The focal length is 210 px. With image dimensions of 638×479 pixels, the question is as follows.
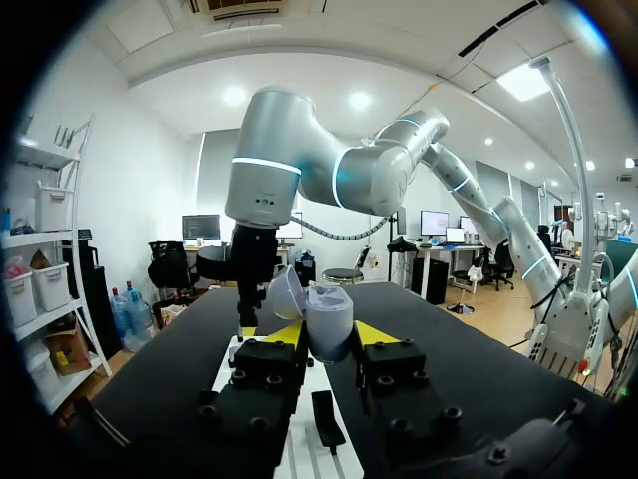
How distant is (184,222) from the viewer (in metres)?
2.19

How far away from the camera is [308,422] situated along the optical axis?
0.17 m

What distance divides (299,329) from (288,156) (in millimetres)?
205

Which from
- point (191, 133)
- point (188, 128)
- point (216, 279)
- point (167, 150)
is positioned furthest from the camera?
point (191, 133)

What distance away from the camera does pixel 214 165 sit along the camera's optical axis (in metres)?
2.61

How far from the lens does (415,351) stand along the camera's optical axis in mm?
76

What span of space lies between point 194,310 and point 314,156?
1.592 ft

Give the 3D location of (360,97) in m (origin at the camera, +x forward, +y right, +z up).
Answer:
(1.954, 0.358, 1.666)

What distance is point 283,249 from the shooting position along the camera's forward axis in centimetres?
225.1

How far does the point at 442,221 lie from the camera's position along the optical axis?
108.31 inches

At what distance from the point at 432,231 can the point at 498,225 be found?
235.7 centimetres

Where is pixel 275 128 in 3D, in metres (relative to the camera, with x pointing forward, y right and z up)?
(0.220, -0.064, 0.139)

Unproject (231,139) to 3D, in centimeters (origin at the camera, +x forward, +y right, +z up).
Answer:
(262.5, -145.4, 156.3)

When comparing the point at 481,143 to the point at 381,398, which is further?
the point at 481,143

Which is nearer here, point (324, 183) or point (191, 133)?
point (324, 183)

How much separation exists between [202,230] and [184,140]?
5.195ft

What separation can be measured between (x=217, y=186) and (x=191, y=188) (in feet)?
1.48

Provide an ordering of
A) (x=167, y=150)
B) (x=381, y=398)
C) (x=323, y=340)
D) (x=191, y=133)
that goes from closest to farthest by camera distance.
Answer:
(x=381, y=398)
(x=323, y=340)
(x=167, y=150)
(x=191, y=133)

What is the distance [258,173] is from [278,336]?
19.5cm

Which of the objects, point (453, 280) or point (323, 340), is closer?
point (323, 340)

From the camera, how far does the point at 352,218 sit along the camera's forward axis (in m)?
2.97

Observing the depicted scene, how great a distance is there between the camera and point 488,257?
103.75 inches

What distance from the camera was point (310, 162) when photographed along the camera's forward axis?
0.27 meters
